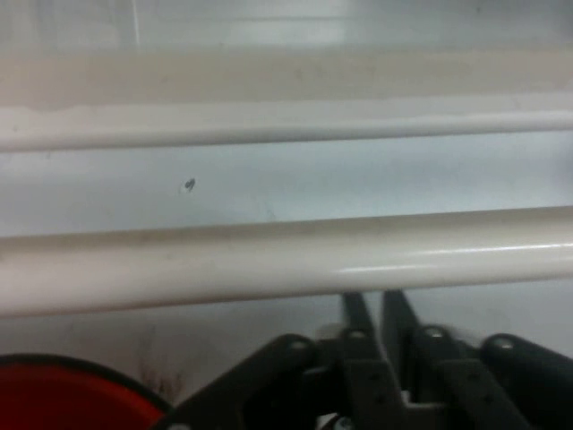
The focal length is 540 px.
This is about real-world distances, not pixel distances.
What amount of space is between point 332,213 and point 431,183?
0.197 feet

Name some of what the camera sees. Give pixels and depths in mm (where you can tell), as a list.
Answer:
- red bowl (63, 394): 210 mm
- cream handle bar (286, 260)

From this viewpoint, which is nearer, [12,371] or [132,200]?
[12,371]

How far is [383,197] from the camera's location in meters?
0.305

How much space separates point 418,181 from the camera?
12.17 inches

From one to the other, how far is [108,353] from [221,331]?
2.25 inches

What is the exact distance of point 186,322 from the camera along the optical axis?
0.282m

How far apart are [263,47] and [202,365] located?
0.175 meters

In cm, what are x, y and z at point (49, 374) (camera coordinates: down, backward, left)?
(6.0, -20.5, 8.9)

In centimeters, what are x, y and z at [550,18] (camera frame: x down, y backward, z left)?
(-11.5, -31.9, -15.4)

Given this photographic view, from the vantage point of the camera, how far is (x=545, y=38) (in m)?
0.318

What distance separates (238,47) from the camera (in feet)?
0.987

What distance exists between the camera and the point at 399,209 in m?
0.304

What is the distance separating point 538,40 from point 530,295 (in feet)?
0.482

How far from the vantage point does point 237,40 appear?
0.301 metres

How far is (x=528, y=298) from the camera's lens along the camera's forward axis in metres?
0.299

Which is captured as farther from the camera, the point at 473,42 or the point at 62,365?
the point at 473,42
